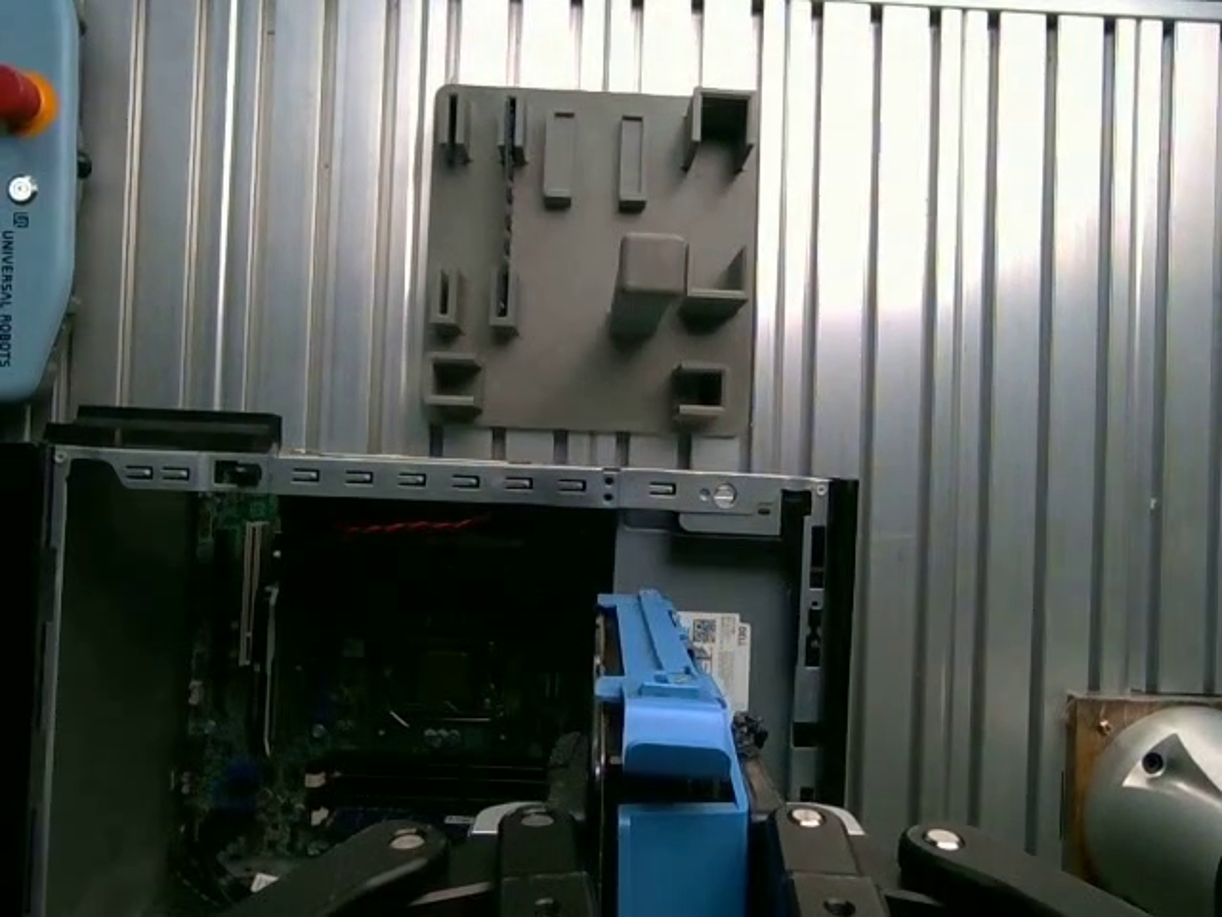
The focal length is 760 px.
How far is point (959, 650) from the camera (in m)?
0.492
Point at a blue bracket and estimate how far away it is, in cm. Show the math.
Pixel: (680, 849)
Edge pixels: (622, 761), (734, 749)
Size in pixels = √((734 − 622)² + (761 − 749)²) = 113 px
Physical size ≈ 1.8 cm
Distance from the camera = focal length × physical size / size in pixels = 760 × 1.8 / 113 = 12.1 cm
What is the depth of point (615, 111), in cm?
47.5
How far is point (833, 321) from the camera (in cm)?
49.2
